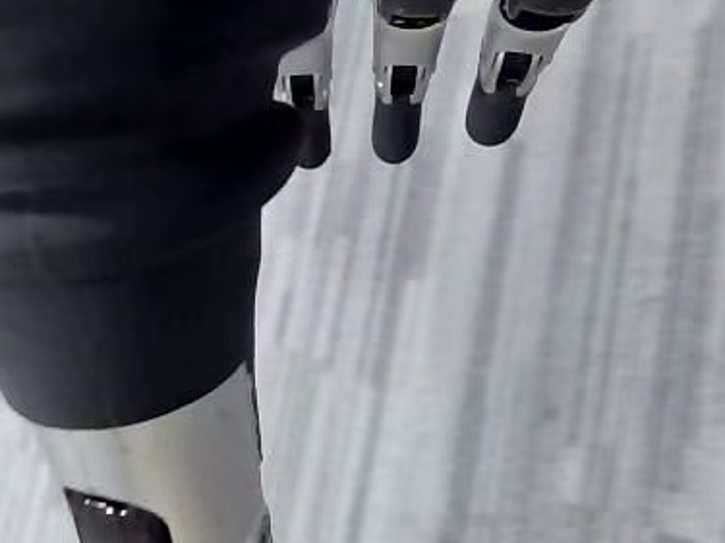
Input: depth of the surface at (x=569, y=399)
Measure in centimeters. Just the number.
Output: 60.7
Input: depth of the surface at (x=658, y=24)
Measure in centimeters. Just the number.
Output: 66.4
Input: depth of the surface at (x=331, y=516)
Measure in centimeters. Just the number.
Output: 69.6
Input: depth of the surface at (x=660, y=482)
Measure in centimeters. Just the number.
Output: 55.8
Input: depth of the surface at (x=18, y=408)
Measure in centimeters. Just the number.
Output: 6.5
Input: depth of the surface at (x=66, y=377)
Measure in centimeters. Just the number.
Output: 5.9
